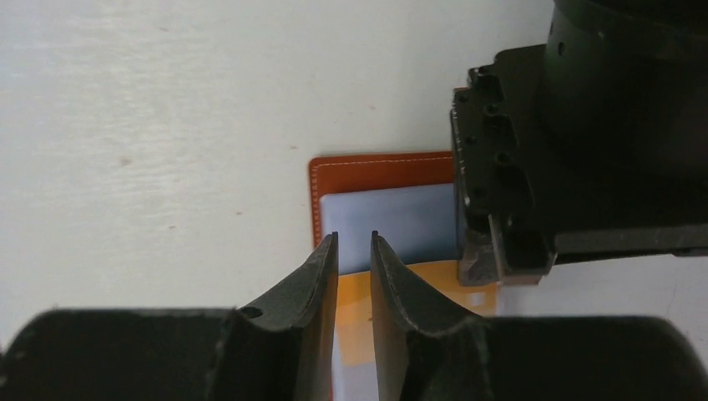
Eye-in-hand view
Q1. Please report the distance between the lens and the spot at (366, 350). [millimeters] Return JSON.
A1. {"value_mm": 190}

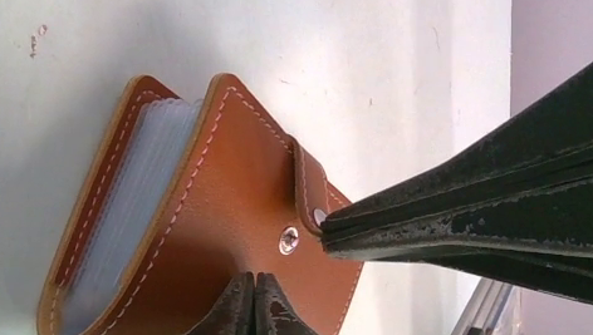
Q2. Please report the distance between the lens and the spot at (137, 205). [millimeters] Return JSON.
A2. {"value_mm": 127}

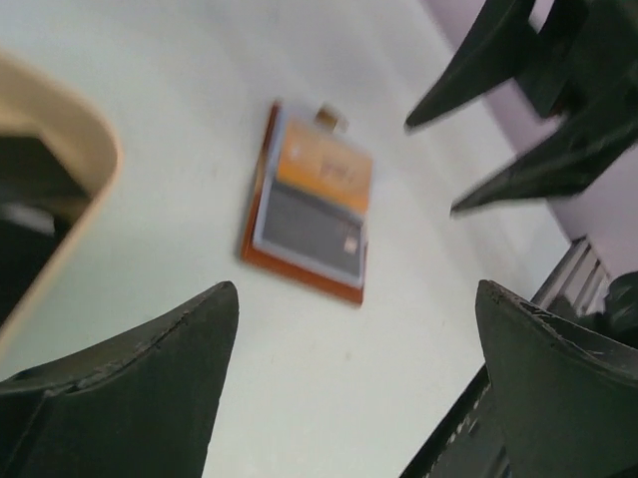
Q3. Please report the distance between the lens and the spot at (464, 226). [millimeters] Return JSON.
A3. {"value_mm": 476}

